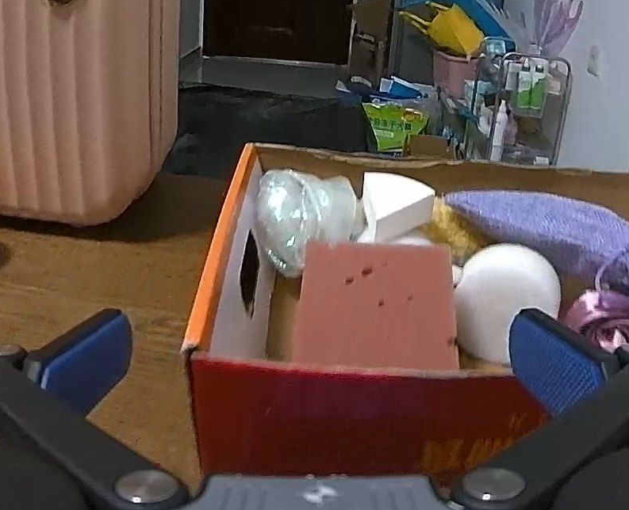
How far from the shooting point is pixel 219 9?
4.391 metres

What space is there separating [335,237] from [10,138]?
231 mm

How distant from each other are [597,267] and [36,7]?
0.362 metres

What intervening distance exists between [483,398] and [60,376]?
0.498 ft

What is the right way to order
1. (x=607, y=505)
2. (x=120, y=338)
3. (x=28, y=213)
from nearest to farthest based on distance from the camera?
(x=607, y=505)
(x=120, y=338)
(x=28, y=213)

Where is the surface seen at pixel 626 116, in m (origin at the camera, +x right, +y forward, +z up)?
(0.837, 1.402, 0.347)

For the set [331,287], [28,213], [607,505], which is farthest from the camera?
[28,213]

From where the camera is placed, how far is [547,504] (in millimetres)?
63

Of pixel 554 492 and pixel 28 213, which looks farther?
pixel 28 213

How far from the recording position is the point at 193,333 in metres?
0.207

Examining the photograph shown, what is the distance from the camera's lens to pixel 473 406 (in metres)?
0.209

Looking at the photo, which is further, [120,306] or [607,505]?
[120,306]

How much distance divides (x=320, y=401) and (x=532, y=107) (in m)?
1.765

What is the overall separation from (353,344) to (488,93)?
1928 mm

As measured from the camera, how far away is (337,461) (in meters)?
0.225

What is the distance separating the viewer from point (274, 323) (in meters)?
0.334

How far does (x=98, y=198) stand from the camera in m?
0.383

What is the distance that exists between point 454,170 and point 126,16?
9.51 inches

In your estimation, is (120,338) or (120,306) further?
(120,306)

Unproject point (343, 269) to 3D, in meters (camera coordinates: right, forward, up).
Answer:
(0.013, 0.273, -0.007)

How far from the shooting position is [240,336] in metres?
0.263

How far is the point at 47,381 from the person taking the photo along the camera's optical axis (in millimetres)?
100

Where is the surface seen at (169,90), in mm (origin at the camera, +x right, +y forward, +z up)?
(-116, 447, 128)
